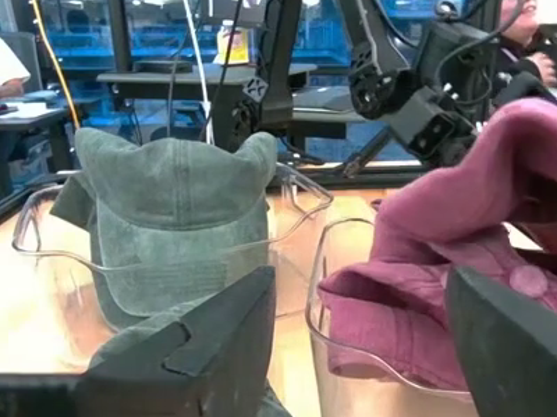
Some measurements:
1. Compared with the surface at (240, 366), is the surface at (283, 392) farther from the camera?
yes
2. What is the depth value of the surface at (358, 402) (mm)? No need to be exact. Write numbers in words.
three hundred sixteen millimetres
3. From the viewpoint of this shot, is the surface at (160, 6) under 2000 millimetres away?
no
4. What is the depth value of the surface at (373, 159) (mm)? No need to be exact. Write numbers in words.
eight hundred seventy-two millimetres
